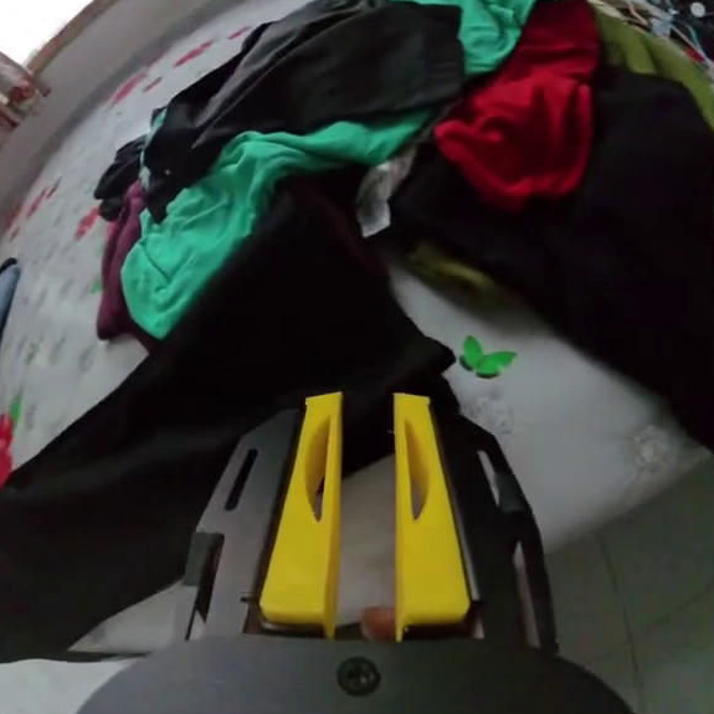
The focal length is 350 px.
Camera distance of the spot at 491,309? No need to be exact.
About 28 cm
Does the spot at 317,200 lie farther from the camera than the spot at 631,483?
Yes
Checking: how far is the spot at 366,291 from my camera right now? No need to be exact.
About 29 cm
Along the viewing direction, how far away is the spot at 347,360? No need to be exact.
About 29 cm
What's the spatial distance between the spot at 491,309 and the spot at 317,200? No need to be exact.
About 17 cm
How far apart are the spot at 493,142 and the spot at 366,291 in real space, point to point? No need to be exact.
About 17 cm
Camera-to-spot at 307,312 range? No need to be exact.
About 29 cm
